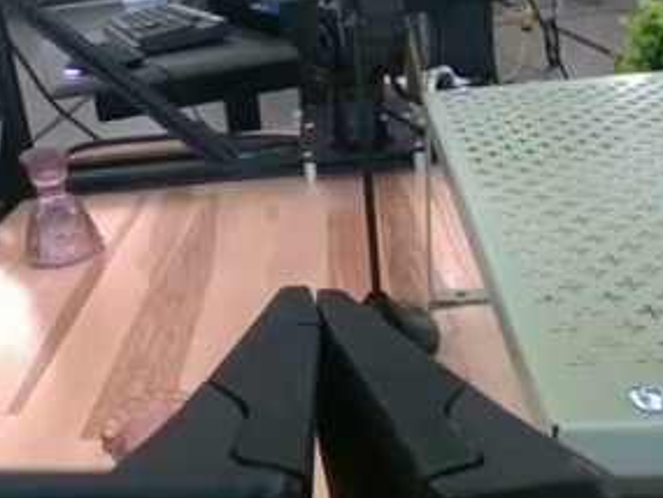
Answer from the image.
**Question:** Distance between the spot at pixel <180, 299> and the spot at pixel <468, 145> please
(Unit: centimetres)
**Answer:** About 25.8cm.

**Question:** Depth check: which is nearer the camera, the spot at pixel <291, 345> or the spot at pixel <468, 145>?
**Answer:** The spot at pixel <291, 345>.

**Question:** What's the depth to the spot at pixel <224, 175> (centimetres)?
**Answer:** About 77.3cm.

